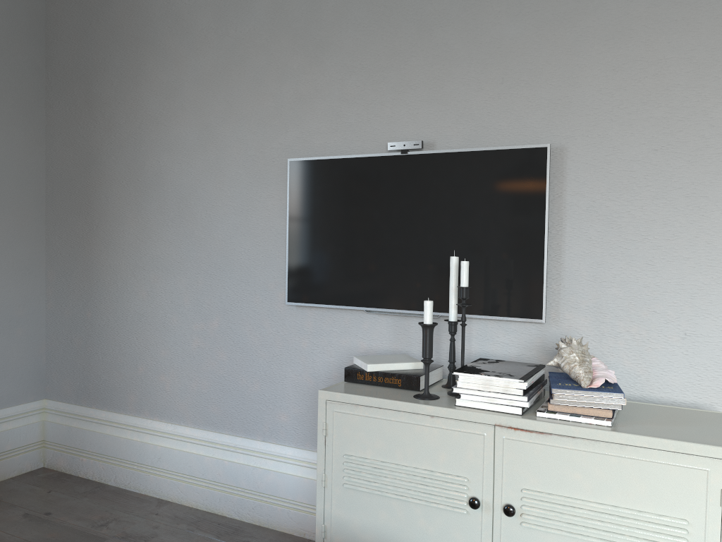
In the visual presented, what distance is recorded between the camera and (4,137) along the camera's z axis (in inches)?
124

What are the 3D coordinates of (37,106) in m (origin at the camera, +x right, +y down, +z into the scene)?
(-1.71, -0.85, 3.31)

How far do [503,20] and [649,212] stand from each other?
0.84 m

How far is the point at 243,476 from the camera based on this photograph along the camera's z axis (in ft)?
8.99

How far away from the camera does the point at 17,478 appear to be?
10.4 feet

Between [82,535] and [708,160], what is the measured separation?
2.73m

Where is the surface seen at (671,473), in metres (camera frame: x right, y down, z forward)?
(0.76, 0.51, 1.53)

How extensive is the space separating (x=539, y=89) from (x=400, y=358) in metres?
1.05

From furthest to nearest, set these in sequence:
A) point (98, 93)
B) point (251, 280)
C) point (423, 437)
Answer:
1. point (98, 93)
2. point (251, 280)
3. point (423, 437)

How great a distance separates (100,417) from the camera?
317 cm

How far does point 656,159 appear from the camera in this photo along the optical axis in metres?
2.00

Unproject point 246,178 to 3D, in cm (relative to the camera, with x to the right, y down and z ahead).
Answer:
(-50, -39, 275)

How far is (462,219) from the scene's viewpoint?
2.26 metres

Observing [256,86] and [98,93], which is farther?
[98,93]

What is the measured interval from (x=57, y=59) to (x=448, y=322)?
2.59 m

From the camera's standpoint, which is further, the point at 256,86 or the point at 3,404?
the point at 3,404

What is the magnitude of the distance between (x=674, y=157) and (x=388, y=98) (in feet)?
3.41

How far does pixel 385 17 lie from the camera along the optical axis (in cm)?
242

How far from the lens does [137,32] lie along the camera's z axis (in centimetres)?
302

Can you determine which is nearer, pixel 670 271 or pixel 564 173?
pixel 670 271

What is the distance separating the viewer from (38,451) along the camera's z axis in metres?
3.33

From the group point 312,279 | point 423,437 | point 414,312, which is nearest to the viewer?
point 423,437

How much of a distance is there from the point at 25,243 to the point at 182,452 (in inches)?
55.3
